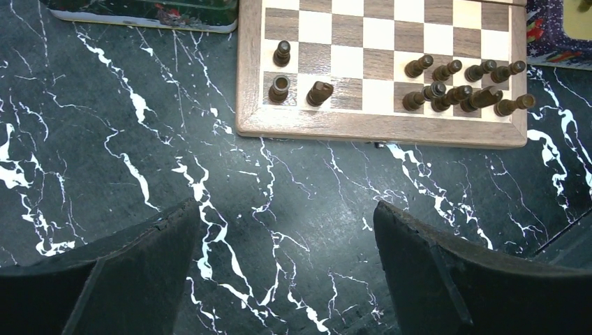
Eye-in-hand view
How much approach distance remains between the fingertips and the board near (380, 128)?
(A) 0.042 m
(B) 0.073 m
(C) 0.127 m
(C) 0.127 m
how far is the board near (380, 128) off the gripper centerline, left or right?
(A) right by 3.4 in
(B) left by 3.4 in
(A) right by 3.4 in
